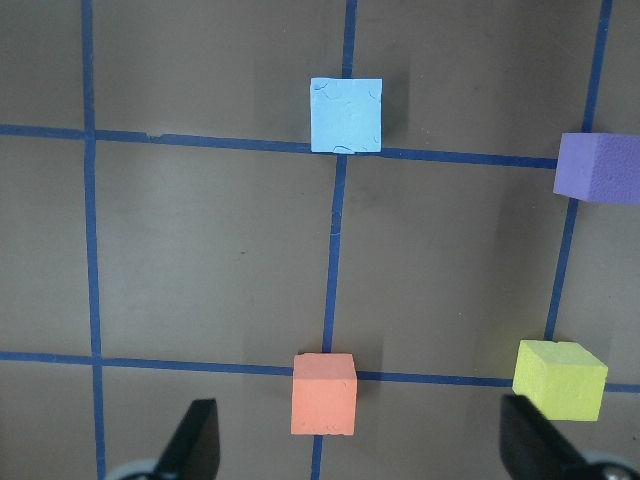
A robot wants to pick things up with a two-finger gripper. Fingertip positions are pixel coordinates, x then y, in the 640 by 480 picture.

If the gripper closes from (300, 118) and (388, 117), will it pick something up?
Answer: Yes

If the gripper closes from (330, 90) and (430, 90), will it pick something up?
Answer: No

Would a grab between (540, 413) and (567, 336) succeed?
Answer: Yes

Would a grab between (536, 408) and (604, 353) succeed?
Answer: Yes

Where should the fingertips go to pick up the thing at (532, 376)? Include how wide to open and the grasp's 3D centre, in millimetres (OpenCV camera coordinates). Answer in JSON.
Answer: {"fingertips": [[548, 414], [570, 338]], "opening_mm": 86, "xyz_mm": [241, 145, 475]}

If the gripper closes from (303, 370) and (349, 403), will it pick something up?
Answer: No

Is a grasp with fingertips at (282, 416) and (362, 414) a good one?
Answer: Yes

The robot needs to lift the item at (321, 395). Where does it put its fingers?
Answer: [[283, 389], [364, 391]]

